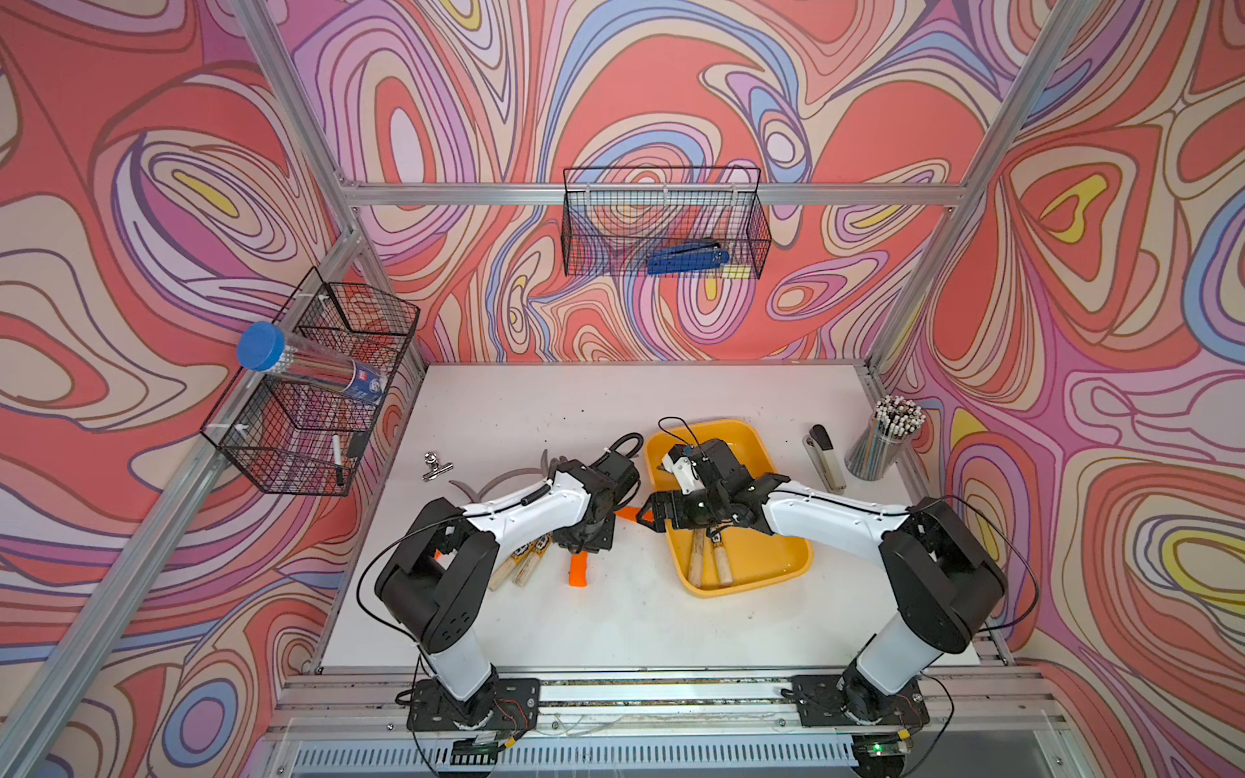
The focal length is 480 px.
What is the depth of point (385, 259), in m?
1.024
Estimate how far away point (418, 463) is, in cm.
104.1
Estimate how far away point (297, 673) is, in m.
0.803
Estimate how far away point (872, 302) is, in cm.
113.5
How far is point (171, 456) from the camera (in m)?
0.597
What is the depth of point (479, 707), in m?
0.652
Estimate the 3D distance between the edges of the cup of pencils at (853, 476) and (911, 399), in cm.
20.2
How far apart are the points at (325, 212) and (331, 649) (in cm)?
78.5
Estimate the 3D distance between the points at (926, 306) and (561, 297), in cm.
83.0
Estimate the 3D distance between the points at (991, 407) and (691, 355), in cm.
64.6
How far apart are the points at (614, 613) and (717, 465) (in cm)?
34.7
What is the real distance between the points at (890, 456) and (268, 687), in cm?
116.3
